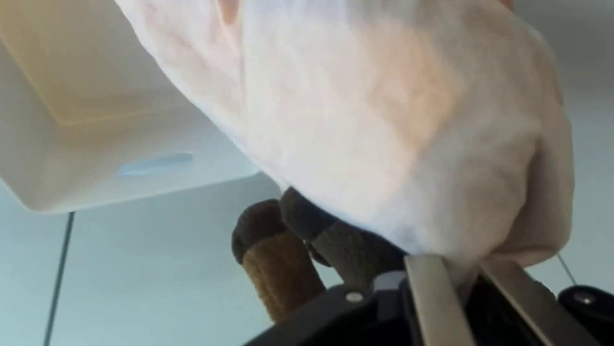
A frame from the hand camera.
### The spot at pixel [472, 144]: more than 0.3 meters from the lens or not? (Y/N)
N.

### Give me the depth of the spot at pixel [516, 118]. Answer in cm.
Maybe 12.8 centimeters.

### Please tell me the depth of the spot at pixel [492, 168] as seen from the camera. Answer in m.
About 0.128 meters from the camera.

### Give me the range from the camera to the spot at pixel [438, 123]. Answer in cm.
The spot at pixel [438, 123] sits about 13.0 centimeters away.

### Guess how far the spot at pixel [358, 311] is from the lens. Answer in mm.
Roughly 109 millimeters.

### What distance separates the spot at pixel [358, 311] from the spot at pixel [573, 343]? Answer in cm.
The distance is about 4.6 centimeters.

